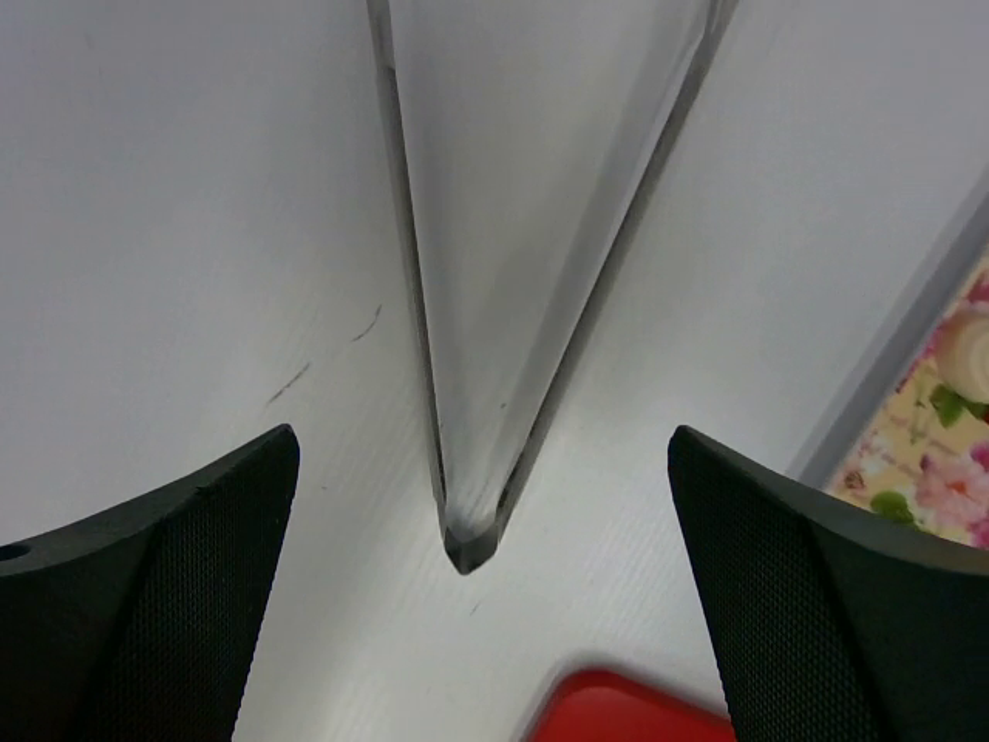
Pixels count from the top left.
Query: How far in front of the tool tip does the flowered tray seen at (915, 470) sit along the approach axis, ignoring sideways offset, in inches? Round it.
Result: 2 in
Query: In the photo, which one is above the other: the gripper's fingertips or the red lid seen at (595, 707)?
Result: The gripper's fingertips
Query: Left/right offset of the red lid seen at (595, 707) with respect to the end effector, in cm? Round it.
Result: Right 5 cm
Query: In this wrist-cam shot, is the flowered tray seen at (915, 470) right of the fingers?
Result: Yes
